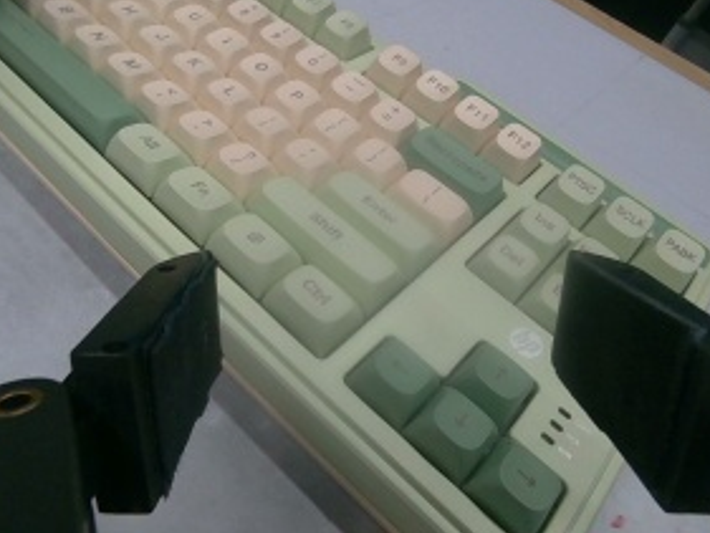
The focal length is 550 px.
As far as I can tell, the arrow keys @ 461,413 are 132 mm from the camera.
The straight-line distance between the arrow keys @ 461,413 and point 190,221 is 89 mm.
As far as I can tell, point 304,82 is 203 mm from the camera.
For point 615,34 versus point 324,405, closer to the camera is point 324,405.
Depth-wise, point 572,125 exceeds point 605,367 by 209 mm.
From the viewpoint of this photo, point 190,221 is 154 mm away.
From the lens, point 46,269 is about 160 mm away.
